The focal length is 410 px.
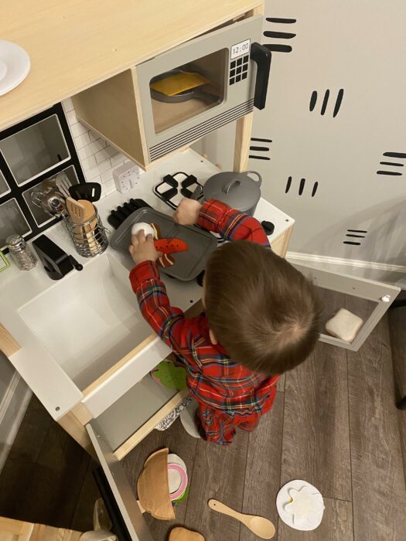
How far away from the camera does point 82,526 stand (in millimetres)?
1433

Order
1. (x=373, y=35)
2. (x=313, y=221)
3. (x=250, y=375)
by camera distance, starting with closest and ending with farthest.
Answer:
(x=250, y=375), (x=373, y=35), (x=313, y=221)

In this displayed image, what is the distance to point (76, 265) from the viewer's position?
1105mm

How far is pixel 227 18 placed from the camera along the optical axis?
2.69 feet

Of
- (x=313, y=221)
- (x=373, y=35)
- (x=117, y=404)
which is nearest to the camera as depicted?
(x=373, y=35)

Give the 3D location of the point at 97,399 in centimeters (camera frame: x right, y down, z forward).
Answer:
(-25, 30, 97)

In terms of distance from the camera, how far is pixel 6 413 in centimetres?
155

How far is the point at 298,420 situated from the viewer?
64.8 inches

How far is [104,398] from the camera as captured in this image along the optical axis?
992 mm

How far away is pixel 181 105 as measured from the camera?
996mm

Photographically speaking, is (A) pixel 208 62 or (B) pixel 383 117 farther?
(B) pixel 383 117

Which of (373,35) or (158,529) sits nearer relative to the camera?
(373,35)

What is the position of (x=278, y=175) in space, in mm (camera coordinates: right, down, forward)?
(299, -374, 1636)

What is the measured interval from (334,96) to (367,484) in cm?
137

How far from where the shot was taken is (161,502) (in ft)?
4.70

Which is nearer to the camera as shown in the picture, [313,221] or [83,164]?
[83,164]

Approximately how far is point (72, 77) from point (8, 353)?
0.65 meters

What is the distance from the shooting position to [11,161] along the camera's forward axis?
3.36ft

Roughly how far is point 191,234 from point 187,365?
1.19ft

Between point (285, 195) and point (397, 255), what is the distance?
1.93ft

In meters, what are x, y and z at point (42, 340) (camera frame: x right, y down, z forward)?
(-0.43, 0.19, 1.11)

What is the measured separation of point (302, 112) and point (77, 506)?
1.57 m

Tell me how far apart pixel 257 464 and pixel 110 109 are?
1320 mm
